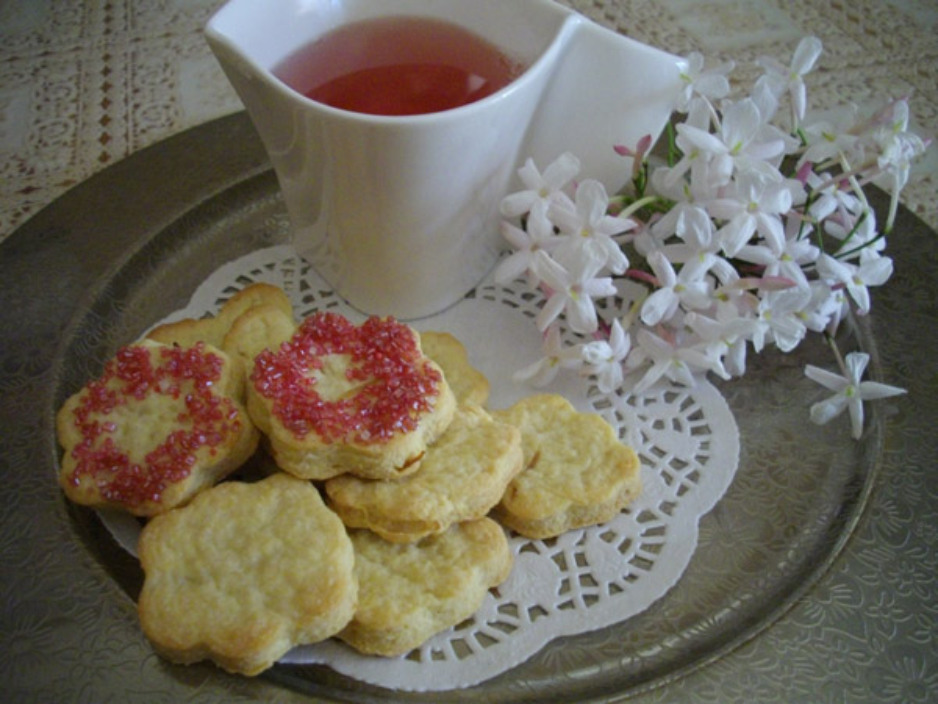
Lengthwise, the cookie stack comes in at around 154 mm.
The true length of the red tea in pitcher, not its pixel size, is 76 mm.
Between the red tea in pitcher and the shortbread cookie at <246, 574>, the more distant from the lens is the red tea in pitcher.
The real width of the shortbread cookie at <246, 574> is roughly 57 mm.
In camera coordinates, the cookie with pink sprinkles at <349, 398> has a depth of 355 mm.
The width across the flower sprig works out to 113 mm.
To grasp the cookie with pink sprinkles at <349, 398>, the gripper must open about 56 mm.
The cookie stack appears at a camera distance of 353 mm.
